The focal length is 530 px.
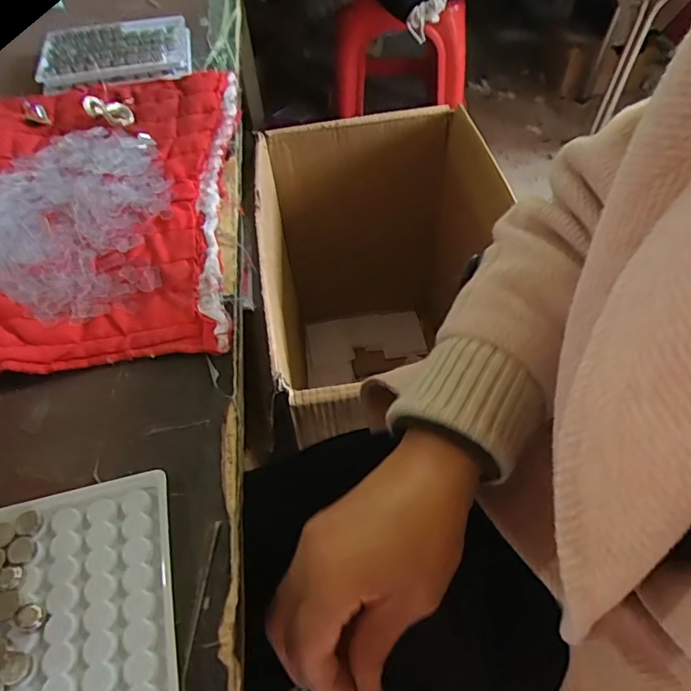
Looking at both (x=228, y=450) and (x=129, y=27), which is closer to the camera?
(x=228, y=450)

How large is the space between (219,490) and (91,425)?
82 millimetres

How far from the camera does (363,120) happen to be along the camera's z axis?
2.675 ft

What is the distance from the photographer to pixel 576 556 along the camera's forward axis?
0.178m

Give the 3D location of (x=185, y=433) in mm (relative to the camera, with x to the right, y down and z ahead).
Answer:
(-83, 46, 277)

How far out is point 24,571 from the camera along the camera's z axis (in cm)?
23.3

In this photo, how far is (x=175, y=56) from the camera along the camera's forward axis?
1.613 ft

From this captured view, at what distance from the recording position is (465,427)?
0.871 feet

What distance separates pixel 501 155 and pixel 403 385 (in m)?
1.433

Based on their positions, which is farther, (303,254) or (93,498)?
(303,254)

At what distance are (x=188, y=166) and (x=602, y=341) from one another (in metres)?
0.326

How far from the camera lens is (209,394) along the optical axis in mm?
288

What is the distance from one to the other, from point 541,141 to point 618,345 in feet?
5.668

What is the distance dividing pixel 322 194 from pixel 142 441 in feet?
2.458

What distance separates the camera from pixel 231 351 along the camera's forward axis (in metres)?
0.306

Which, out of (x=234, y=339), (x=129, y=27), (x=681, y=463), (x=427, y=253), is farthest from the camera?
(x=427, y=253)

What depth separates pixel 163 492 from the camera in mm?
256

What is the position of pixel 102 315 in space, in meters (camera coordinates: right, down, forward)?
(-0.146, -0.018, 0.318)

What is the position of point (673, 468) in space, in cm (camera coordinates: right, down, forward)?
(9.8, 3.7, 15.8)

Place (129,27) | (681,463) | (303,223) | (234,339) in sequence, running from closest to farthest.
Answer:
(681,463)
(234,339)
(129,27)
(303,223)

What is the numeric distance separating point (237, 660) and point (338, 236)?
0.906 metres

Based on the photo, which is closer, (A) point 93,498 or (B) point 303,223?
(A) point 93,498

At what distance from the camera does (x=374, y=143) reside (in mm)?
863
